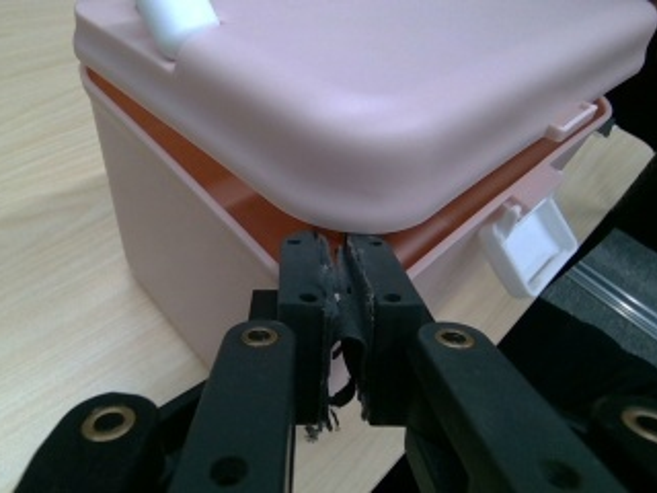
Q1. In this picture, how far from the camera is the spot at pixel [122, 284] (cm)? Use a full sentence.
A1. The camera sees the spot at pixel [122, 284] at a depth of 25.0 cm.

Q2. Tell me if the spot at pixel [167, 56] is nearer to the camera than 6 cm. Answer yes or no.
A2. No

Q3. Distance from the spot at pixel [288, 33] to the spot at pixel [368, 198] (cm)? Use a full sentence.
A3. The spot at pixel [368, 198] and the spot at pixel [288, 33] are 6.0 cm apart.

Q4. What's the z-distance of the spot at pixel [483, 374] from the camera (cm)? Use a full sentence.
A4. The spot at pixel [483, 374] has a depth from the camera of 6.6 cm.

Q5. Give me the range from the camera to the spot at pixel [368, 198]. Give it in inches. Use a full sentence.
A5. The spot at pixel [368, 198] appears at a camera distance of 4.0 in.

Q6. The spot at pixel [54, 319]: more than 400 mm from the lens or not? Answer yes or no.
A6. No

